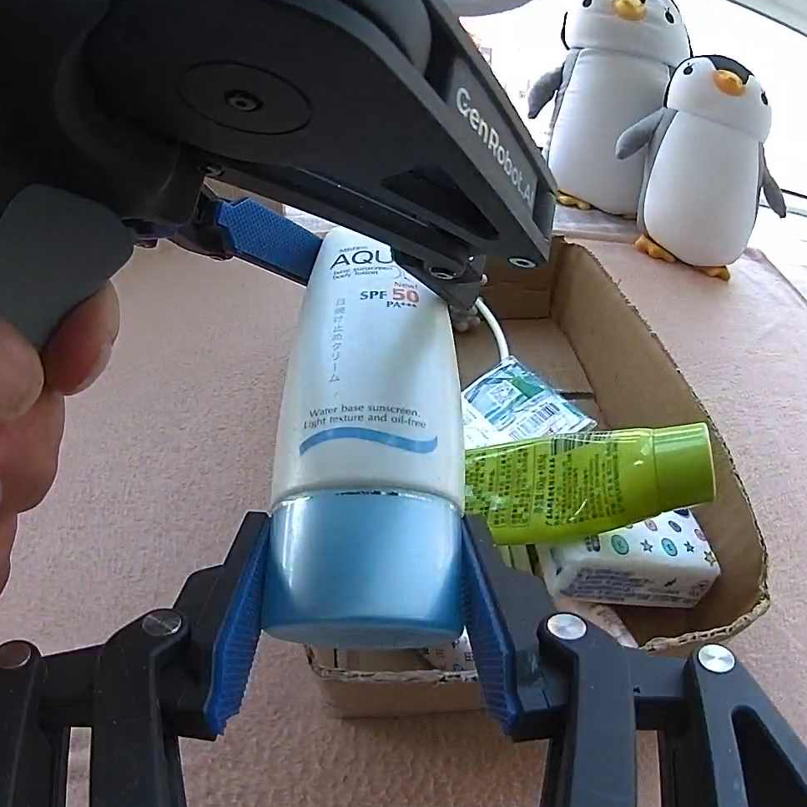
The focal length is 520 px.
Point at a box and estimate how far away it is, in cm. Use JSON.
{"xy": [654, 353], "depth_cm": 22.7}
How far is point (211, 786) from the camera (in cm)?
14.2
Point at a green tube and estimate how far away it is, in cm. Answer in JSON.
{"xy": [594, 479], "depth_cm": 15.4}
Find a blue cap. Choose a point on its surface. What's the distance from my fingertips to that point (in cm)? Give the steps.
Where the fingertips would meet: pixel (367, 533), depth ≈ 12.9 cm
Blue cap: pixel (365, 567), depth ≈ 9.5 cm
Ahead = object depth - fingertip depth = 9.5 - 12.9 = -3.4 cm
Right of the fingertips ≈ -0.1 cm
Down from the fingertips ≈ -0.3 cm
Straight-line distance = sqrt(ahead^2 + right^2 + down^2) = sqrt((-3.4)^2 + (-0.1)^2 + (-0.3)^2) = 3.4 cm
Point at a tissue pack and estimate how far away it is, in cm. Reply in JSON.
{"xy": [632, 562], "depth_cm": 15.1}
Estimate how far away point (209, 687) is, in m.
0.066
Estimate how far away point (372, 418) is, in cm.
11.2
